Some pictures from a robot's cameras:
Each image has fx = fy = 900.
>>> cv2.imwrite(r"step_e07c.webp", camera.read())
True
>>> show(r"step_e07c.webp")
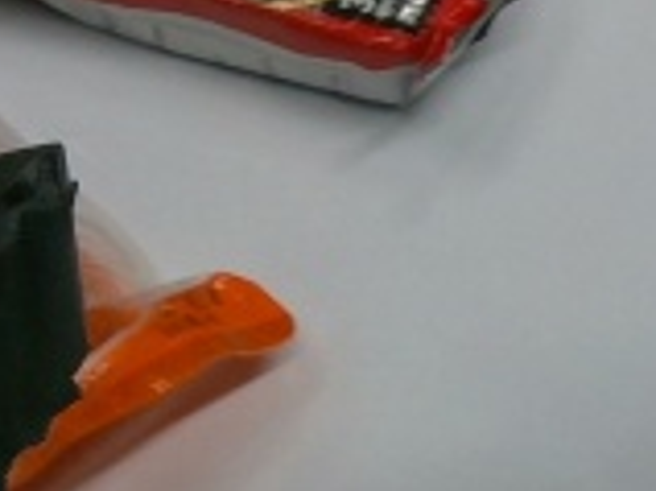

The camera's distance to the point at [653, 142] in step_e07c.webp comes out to 10.5 inches.
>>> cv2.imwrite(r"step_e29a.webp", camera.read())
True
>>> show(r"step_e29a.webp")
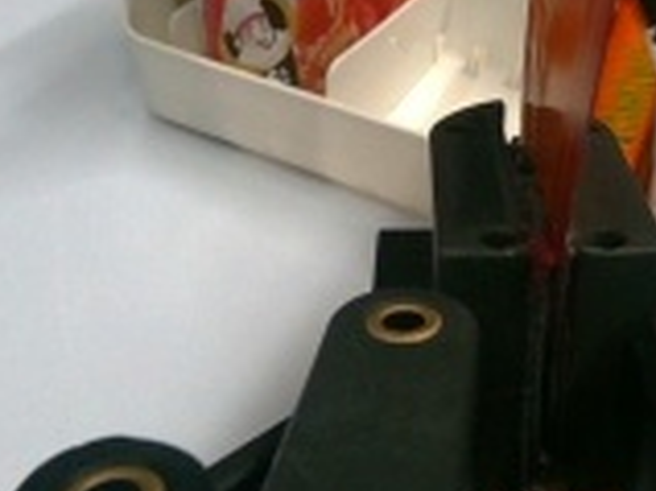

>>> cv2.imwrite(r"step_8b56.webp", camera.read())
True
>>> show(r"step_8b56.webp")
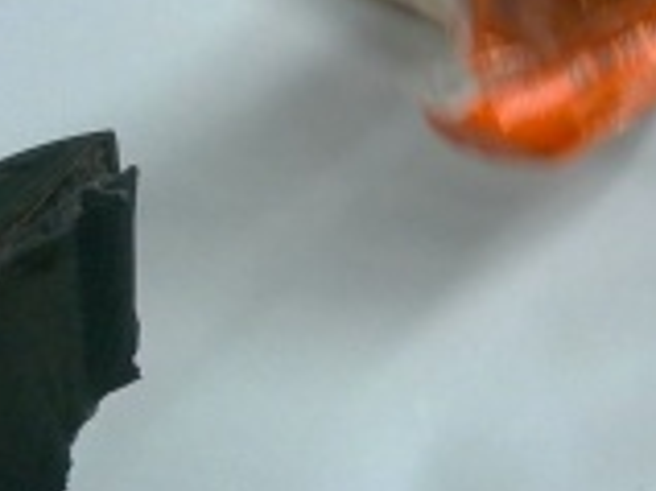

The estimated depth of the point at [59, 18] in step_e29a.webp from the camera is 20.2 inches.
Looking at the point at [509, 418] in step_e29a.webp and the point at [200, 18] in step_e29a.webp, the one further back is the point at [200, 18] in step_e29a.webp.
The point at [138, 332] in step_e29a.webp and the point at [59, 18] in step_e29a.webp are 9.6 inches apart.
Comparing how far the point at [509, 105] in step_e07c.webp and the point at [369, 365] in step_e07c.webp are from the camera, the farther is the point at [509, 105] in step_e07c.webp.
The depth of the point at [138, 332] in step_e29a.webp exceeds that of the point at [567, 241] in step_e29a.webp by 10.6 inches.
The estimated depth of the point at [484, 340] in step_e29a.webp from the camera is 3.2 inches.
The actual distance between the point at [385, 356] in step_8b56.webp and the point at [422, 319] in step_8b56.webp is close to 0.7 inches.
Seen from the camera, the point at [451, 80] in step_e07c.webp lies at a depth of 11.4 inches.
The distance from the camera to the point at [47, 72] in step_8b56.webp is 13.3 inches.
